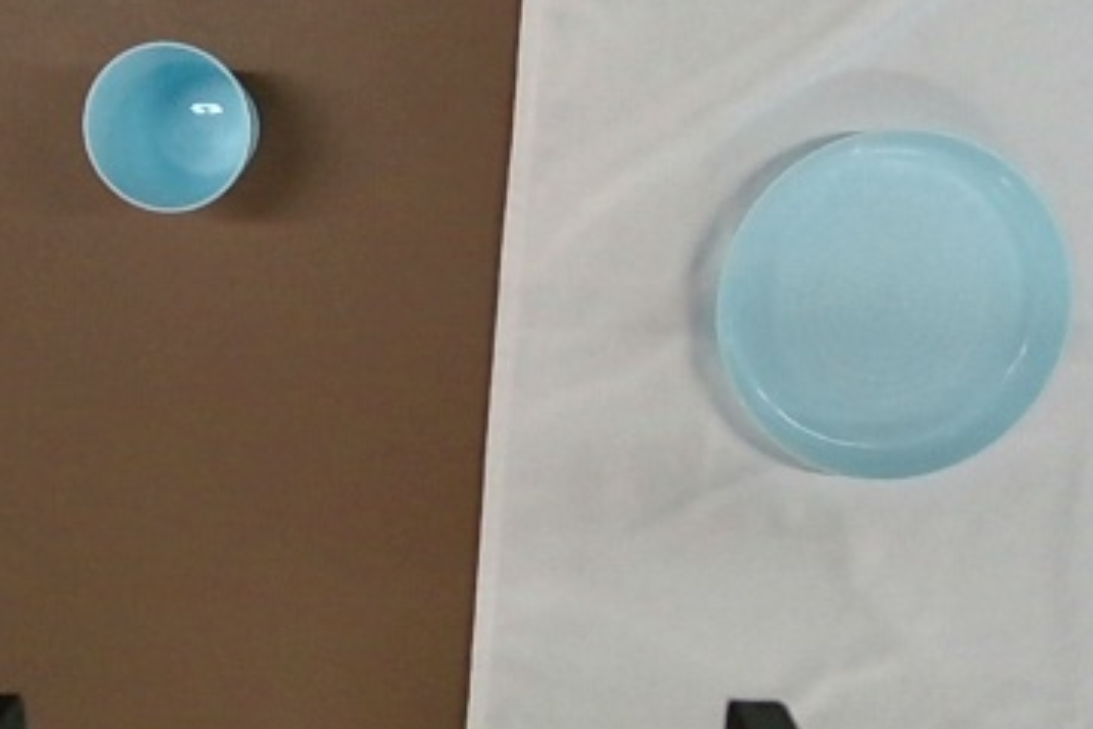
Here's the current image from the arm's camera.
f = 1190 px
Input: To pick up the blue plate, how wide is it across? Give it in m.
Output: 0.189
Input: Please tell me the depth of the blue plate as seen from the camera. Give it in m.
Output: 0.623
